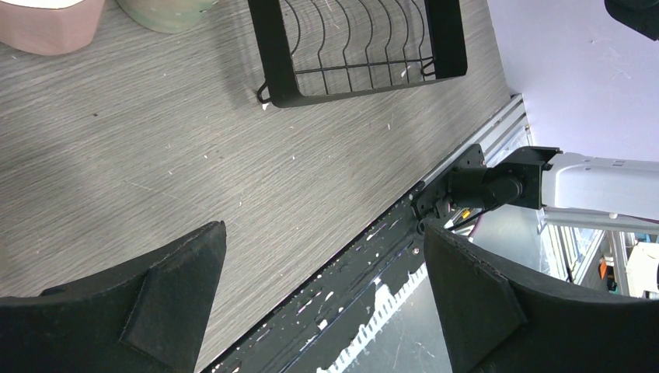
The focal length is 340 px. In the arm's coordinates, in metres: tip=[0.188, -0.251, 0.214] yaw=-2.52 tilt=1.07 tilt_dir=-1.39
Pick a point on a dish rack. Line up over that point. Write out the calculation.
Dish rack: pixel (346, 48)
Spot straight below the gripper: (194, 215)
Error right in the image ≈ 0.175 m
Error up in the image ≈ 0.201 m
Image right, in the arm's axes = (cos(yaw), sin(yaw)) = (cos(-2.52), sin(-2.52)) = (-0.813, -0.582)
Image up, in the arm's axes = (-sin(yaw), cos(yaw)) = (0.582, -0.813)
Move = error right · image right + error up · image up = 0.175 · (-0.813, -0.582) + 0.201 · (0.582, -0.813) = (-0.025, -0.265) m
Goal = tip + move = (0.188, -0.251) + (-0.025, -0.265) = (0.163, -0.516) m
Distance to move = √((-0.025)² + (-0.265)²) = 0.266 m
Lined up to begin with (within 0.02 m)? 0.266 ≥ 0.02, so no
